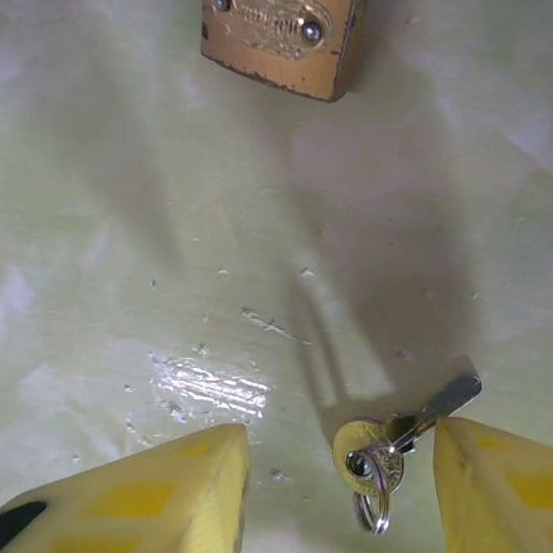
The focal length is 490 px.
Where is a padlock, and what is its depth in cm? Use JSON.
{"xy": [285, 19], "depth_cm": 8.4}
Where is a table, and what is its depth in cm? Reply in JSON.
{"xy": [78, 266], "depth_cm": 11.8}
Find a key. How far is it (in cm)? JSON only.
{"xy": [403, 438], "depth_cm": 9.9}
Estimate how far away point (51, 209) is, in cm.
11.9
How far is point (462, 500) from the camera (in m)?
0.075
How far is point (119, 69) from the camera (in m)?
0.112
